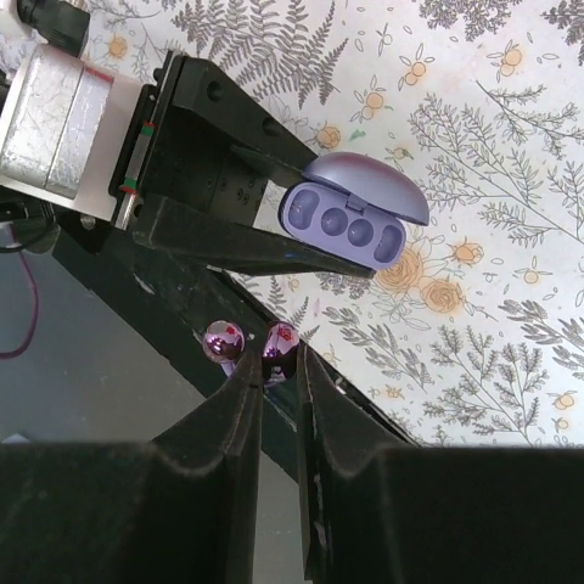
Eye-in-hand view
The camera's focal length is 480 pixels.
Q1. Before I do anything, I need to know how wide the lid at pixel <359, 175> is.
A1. roughly 0.018 m

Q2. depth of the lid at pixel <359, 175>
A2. roughly 0.202 m

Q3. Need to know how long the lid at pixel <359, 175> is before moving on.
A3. roughly 0.054 m

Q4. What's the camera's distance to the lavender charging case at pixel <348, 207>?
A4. roughly 0.226 m

